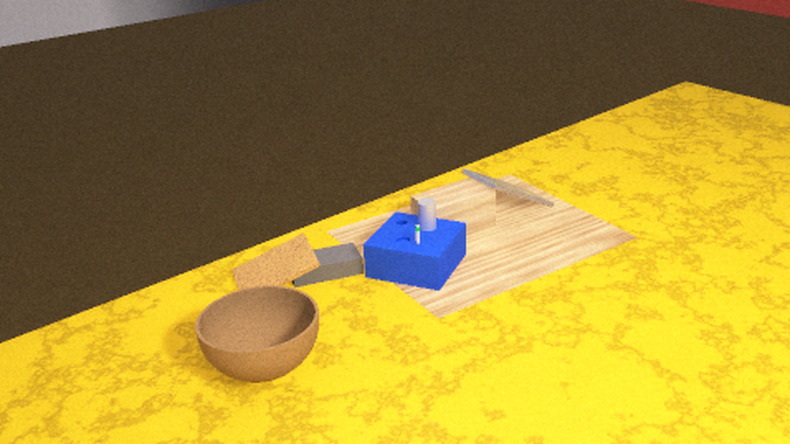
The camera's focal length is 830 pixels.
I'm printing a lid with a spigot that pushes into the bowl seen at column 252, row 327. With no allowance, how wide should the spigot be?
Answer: 11 cm
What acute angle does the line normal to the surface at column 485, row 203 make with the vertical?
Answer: 89°
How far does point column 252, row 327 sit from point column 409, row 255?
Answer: 20 cm
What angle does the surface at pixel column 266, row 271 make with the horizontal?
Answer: 20°
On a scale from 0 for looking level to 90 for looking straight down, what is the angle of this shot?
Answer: 27°
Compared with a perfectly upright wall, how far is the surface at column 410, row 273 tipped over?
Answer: 0°
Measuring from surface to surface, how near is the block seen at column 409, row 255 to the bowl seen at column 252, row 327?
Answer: 14 cm
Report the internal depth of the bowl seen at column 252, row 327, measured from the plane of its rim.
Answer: 6 cm
